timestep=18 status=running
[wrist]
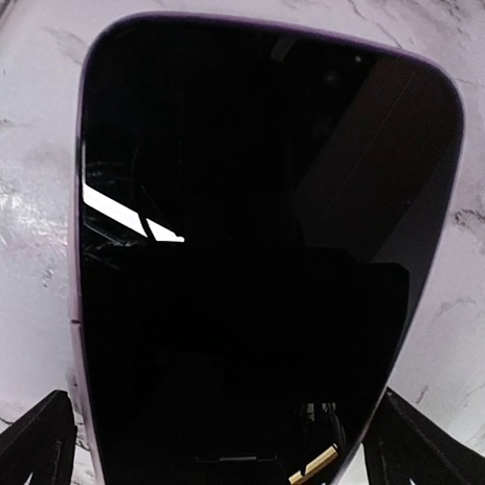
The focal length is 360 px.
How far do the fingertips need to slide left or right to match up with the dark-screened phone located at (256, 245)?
Right 0.3 inches.
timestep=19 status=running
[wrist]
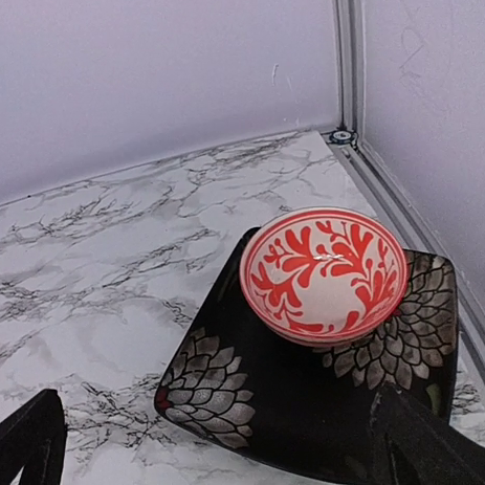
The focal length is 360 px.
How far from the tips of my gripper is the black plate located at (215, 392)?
6.0 inches.
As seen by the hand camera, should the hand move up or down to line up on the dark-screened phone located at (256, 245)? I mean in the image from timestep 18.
Up.
